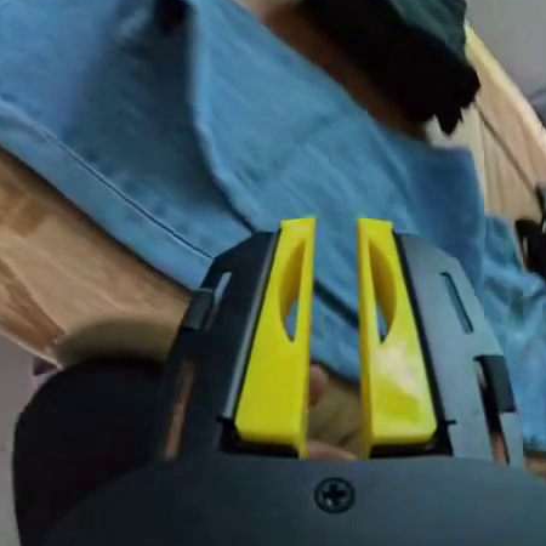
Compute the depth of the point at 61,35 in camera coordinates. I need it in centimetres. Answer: It's about 23.3 centimetres away.
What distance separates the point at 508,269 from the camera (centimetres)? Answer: I'd estimate 53.0 centimetres.
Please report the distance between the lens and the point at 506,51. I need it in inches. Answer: Close to 78.8 inches.
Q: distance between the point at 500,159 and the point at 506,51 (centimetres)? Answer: ~227.4 centimetres
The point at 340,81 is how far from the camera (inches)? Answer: Approximately 18.1 inches.
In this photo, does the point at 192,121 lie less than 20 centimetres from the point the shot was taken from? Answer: no
